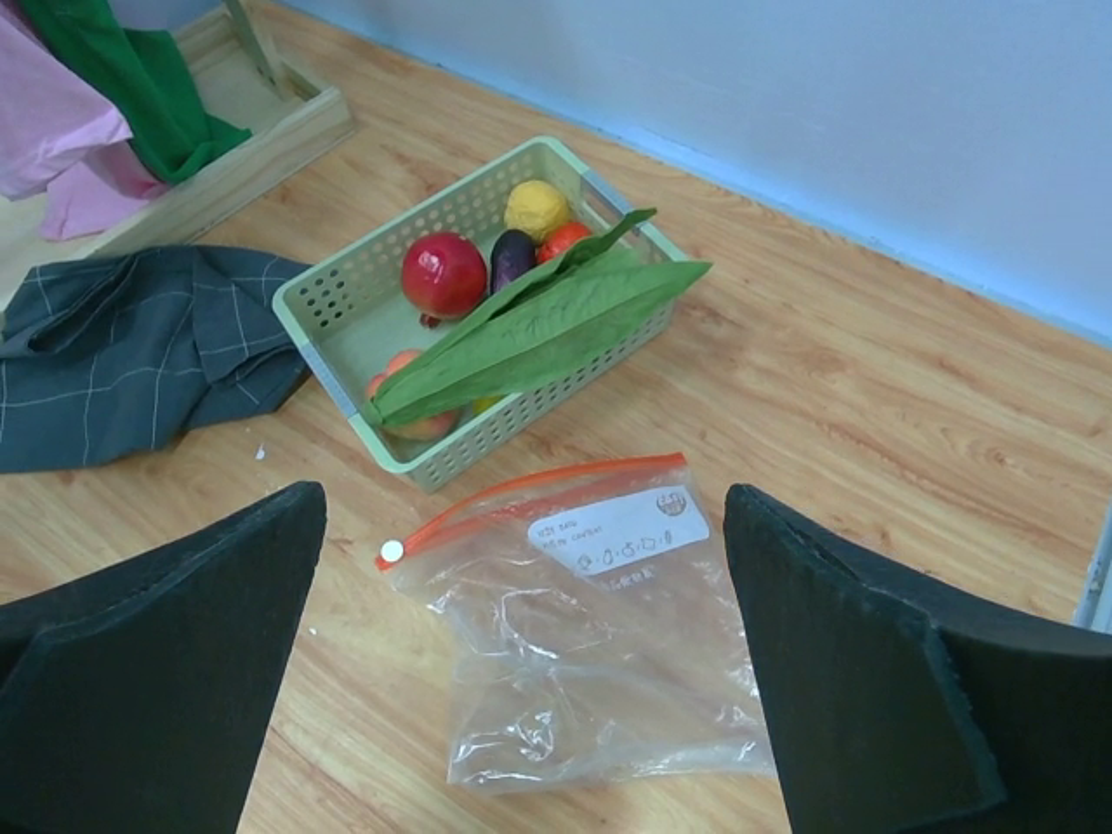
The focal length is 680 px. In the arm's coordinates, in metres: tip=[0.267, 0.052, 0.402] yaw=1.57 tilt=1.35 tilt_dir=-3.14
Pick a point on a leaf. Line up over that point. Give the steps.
Leaf: pixel (542, 339)
Where the gripper would land: (555, 680)
Gap right in the picture ~ -0.006 m
Gap up in the picture ~ 0.225 m
Picture right, in the arm's axes = (cos(yaw), sin(yaw)) = (cos(1.57), sin(1.57)) = (0.001, 1.000)
Picture up, in the arm's axes = (-sin(yaw), cos(yaw)) = (-1.000, 0.001)
Move = gap right * picture right + gap up * picture up = -0.006 * (0.001, 1.000) + 0.225 * (-1.000, 0.001) = (-0.225, -0.006) m
Target = tip + move = (0.267, 0.052) + (-0.225, -0.006) = (0.042, 0.046) m
Length of the move = sqrt((-0.225)**2 + (-0.006)**2) = 0.225 m
Lined up to begin with (within 0.02 m)? 0.225 >= 0.02, so no
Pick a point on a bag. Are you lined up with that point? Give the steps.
Bag: pixel (581, 586)
Where the gripper would land: (555, 680)
Gap right in the picture ~ 0.019 m
Gap up in the picture ~ 0.057 m
Picture right, in the arm's axes = (cos(yaw), sin(yaw)) = (cos(1.57), sin(1.57)) = (0.001, 1.000)
Picture up, in the arm's axes = (-sin(yaw), cos(yaw)) = (-1.000, 0.001)
Move = gap right * picture right + gap up * picture up = 0.019 * (0.001, 1.000) + 0.057 * (-1.000, 0.001) = (-0.057, 0.019) m
Target = tip + move = (0.267, 0.052) + (-0.057, 0.019) = (0.210, 0.071) m
Length of the move = sqrt((-0.057)**2 + 0.019**2) = 0.060 m
Lined up (within 0.02 m)? 0.060 >= 0.02, so no
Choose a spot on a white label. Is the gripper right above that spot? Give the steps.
White label: pixel (612, 534)
Where the gripper would land: (555, 680)
Gap right in the picture ~ 0.043 m
Gap up in the picture ~ 0.098 m
Picture right, in the arm's axes = (cos(yaw), sin(yaw)) = (cos(1.57), sin(1.57)) = (0.001, 1.000)
Picture up, in the arm's axes = (-sin(yaw), cos(yaw)) = (-1.000, 0.001)
Move = gap right * picture right + gap up * picture up = 0.043 * (0.001, 1.000) + 0.098 * (-1.000, 0.001) = (-0.098, 0.043) m
Target = tip + move = (0.267, 0.052) + (-0.098, 0.043) = (0.169, 0.095) m
Length of the move = sqrt((-0.098)**2 + 0.043**2) = 0.107 m
Lined up (within 0.02 m)? 0.107 >= 0.02, so no
